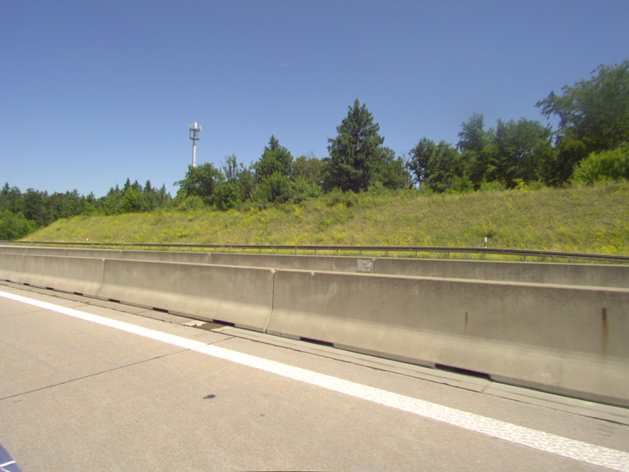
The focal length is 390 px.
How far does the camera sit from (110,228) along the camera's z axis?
64.4 metres

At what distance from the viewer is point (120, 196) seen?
75.9m

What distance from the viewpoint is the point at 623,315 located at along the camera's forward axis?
3.84 meters

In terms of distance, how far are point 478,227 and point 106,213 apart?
6926 cm

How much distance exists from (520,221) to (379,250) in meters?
10.4

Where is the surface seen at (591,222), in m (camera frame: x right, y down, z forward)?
(17.35, -0.82, 26.01)

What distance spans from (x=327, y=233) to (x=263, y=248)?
7047mm

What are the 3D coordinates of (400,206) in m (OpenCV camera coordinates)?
(7.84, -2.65, 36.71)

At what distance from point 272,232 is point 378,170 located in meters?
41.2

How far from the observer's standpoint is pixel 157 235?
54.2m

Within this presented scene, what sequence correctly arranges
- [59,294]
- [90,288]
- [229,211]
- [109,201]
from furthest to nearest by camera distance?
[109,201] > [229,211] > [59,294] > [90,288]

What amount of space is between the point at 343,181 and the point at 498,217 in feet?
151

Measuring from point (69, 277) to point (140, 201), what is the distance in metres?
64.7

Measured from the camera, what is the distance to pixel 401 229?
3298cm

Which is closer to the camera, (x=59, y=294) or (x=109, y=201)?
(x=59, y=294)

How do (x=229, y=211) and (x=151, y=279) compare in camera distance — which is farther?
(x=229, y=211)

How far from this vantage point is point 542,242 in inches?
1006

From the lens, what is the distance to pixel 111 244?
187 ft

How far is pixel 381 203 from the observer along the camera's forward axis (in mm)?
38228

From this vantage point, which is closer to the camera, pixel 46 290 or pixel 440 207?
pixel 46 290

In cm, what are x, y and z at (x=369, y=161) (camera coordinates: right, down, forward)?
(1004, -1335, 7318)

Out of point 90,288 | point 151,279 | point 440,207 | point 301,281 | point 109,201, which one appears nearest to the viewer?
point 301,281

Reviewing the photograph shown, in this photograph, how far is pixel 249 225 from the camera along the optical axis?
149 ft
